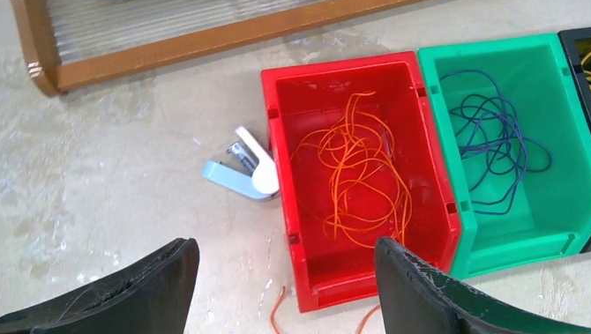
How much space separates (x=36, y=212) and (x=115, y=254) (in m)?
0.076

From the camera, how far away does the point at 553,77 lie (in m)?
0.299

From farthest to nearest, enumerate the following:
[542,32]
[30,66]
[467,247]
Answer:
[542,32] → [30,66] → [467,247]

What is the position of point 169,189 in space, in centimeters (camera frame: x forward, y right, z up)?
(33.3, -10.9, -1.9)

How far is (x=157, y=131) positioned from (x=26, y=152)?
112mm

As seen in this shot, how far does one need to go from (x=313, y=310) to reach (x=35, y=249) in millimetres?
235

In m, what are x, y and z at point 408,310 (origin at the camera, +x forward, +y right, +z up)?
(0.101, 0.031, -0.039)

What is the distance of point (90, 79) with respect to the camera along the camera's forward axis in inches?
12.89

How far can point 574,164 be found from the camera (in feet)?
0.951

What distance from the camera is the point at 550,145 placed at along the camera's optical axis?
1.017ft

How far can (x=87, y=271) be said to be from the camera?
0.313m

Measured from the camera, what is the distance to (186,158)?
340 millimetres

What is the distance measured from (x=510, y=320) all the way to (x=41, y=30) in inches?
15.67

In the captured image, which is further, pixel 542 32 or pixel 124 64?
pixel 542 32

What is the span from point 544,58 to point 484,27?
10.3 centimetres

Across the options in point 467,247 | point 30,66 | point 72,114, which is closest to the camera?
point 467,247

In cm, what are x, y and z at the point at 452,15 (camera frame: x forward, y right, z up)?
(39.2, 16.2, 15.6)

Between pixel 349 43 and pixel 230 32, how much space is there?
4.55 inches

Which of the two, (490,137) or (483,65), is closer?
(483,65)

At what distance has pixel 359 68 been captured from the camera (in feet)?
0.935

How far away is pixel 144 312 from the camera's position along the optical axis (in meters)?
0.096

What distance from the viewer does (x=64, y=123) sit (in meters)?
0.340

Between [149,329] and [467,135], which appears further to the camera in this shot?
[467,135]
